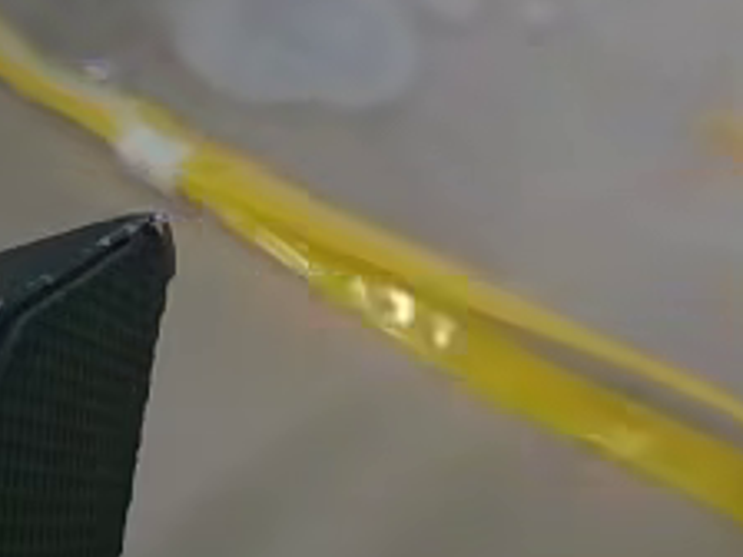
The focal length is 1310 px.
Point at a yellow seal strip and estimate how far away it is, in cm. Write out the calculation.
Pixel: (495, 339)
Opposite edges: (506, 404), (553, 313)
Apparent span = √((553 - 506)² + (404 - 313)²) = 102 px
Physical span ≈ 1.8 cm
Distance from the camera = focal length · physical span / apparent span = 1310 · 1.8 / 102 = 23.1 cm
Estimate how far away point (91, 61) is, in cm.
25.9
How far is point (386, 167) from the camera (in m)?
0.250
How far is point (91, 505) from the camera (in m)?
0.082
